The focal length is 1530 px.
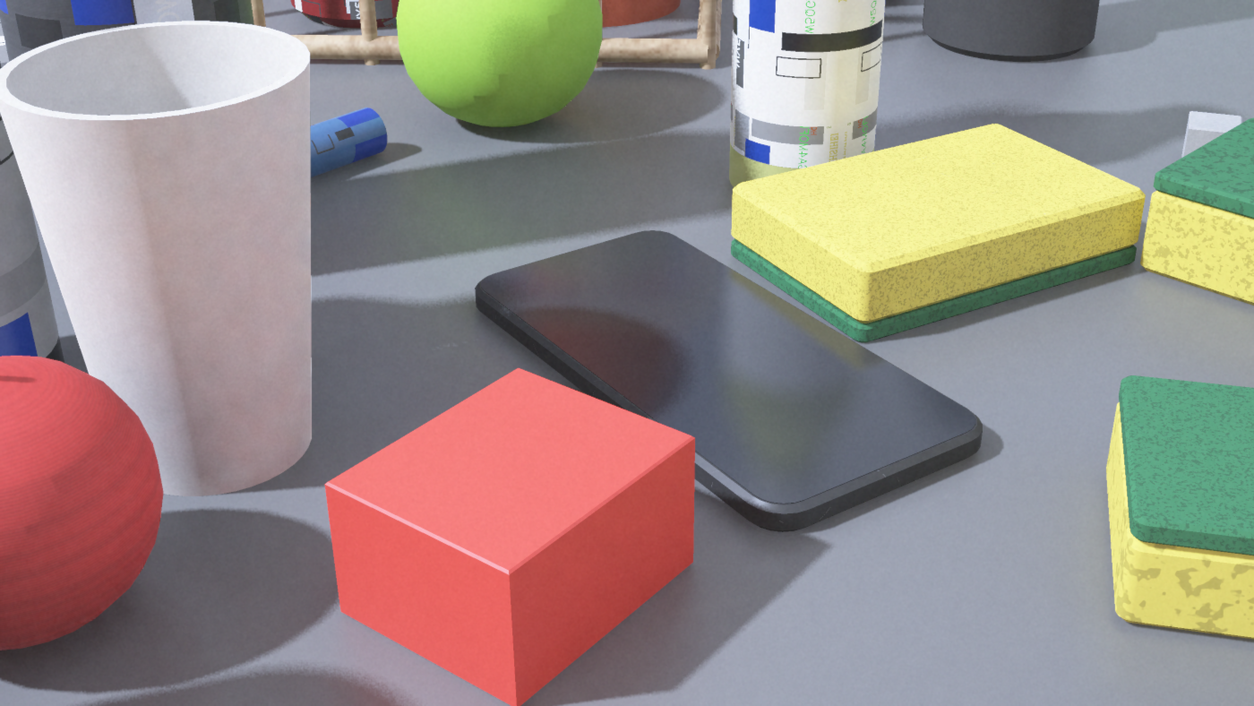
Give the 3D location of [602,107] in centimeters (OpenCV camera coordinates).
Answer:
(-1.0, -10.4, 64.5)

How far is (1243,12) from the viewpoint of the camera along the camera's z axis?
0.755 metres

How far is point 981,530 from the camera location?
377mm

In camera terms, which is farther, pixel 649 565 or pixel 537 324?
pixel 537 324

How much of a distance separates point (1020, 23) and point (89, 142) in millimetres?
462

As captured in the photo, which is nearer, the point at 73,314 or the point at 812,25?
the point at 73,314

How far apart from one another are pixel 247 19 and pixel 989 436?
262 millimetres

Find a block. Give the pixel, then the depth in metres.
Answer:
(513, 530), 0.317 metres

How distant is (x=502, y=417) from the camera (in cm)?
35.7

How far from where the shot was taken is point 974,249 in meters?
0.467

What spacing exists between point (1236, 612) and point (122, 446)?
24.5 cm

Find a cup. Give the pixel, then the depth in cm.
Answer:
[180, 232], 35.0 cm

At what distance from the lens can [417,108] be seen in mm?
645

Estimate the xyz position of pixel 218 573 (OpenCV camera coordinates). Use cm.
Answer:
(-9.7, 5.3, 36.5)

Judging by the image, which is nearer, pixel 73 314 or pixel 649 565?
pixel 649 565

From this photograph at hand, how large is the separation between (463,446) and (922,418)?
0.131 metres

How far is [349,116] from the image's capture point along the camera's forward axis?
586 millimetres

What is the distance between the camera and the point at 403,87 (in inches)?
26.33

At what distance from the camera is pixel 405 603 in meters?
0.333
